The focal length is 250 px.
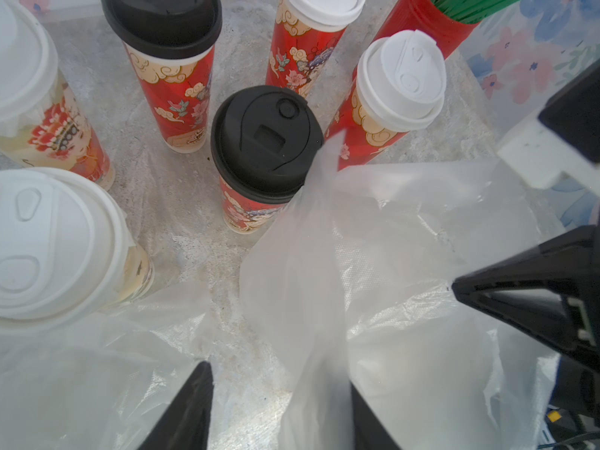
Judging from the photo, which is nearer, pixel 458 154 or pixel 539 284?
pixel 539 284

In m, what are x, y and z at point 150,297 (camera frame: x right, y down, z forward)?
(-0.176, 0.081, 0.278)

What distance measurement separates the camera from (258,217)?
0.241 meters

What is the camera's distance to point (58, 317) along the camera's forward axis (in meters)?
0.119

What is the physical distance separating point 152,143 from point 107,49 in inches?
5.72

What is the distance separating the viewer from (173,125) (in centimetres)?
27.1

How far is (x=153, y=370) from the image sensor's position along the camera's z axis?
264mm

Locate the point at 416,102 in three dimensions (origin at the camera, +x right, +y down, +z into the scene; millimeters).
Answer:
(101, -101, 237)

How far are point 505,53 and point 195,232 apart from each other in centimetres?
70.3

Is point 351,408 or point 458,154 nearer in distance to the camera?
point 351,408

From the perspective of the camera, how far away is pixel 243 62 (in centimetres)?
39.2

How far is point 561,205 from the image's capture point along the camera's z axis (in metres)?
0.589

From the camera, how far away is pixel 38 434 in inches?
8.61

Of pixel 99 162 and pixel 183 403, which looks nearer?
pixel 183 403

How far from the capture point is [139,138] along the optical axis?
0.316 m

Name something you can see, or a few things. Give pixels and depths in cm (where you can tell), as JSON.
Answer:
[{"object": "plastic carrier bag", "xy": [405, 252]}, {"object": "bench", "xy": [167, 195], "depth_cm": 31.2}]

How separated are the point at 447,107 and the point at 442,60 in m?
0.305

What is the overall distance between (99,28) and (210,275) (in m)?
0.361
